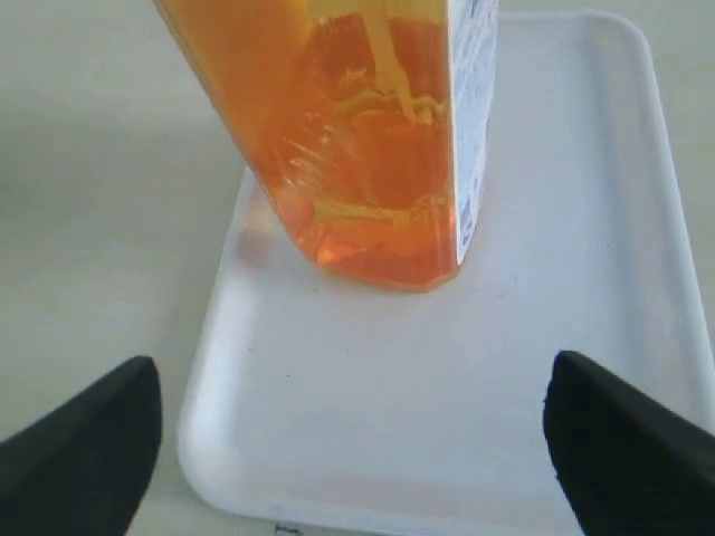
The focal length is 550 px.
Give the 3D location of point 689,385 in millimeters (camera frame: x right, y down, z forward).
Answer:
(119, 50, 198)

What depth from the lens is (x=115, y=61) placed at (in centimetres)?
34.9

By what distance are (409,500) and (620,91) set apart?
21.3 cm

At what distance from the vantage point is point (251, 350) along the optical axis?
0.769 ft

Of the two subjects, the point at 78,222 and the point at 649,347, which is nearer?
the point at 649,347

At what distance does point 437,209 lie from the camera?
184mm

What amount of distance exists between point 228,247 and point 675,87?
229 mm

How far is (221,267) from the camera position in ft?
0.838

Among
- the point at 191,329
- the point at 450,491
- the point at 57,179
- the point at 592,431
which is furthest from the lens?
the point at 57,179

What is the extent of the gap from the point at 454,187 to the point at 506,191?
85mm

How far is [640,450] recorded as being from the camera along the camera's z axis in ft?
0.258

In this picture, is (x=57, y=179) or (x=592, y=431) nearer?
(x=592, y=431)

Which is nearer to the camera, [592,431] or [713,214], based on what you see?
[592,431]

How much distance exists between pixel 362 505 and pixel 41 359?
0.159 m

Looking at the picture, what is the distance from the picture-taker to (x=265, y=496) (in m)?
0.202

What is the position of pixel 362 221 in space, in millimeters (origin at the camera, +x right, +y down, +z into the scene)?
(2, -9, 199)

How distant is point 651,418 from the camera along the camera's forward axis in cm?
8.0

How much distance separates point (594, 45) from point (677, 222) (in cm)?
11.2

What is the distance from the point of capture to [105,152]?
0.310 meters

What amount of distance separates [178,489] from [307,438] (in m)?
0.053

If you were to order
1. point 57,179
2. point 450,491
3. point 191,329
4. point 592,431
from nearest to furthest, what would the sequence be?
1. point 592,431
2. point 450,491
3. point 191,329
4. point 57,179

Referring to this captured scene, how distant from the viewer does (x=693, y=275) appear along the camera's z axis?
0.217 metres

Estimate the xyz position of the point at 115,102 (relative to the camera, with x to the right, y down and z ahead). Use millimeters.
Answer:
(-143, -85, 330)
